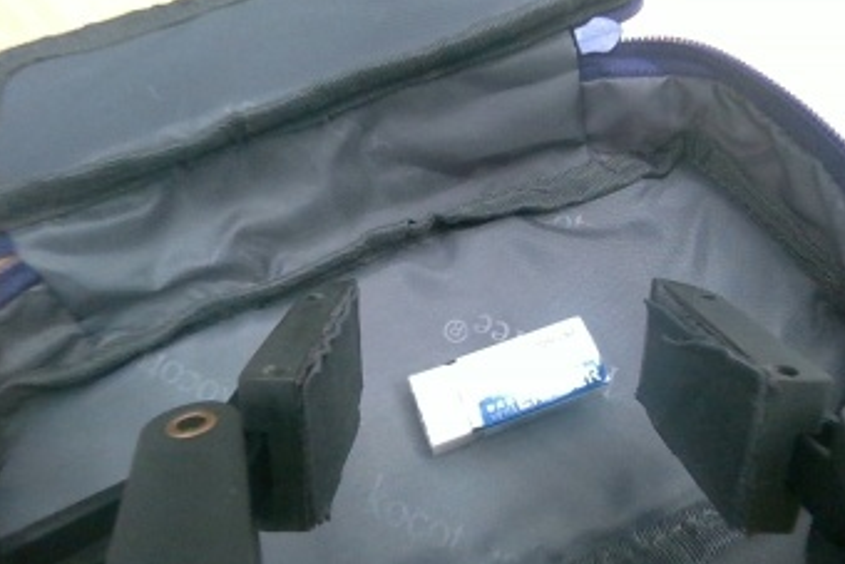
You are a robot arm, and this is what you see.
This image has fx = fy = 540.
If a vertical line swept across the image from left to right, which would it hit last: the blue zip at pixel (652,58) or the eraser?
Answer:
the blue zip
If you scatter-plot the objects' pixel coordinates on matplotlib's default y-up axes without inverting them, which of the eraser or the blue zip at pixel (652,58) is plotted higher?
Answer:
the eraser
From the viewpoint of someone facing the lens, which side is the blue zip at pixel (652,58) on when compared to the eraser, right or left?
Answer:
left
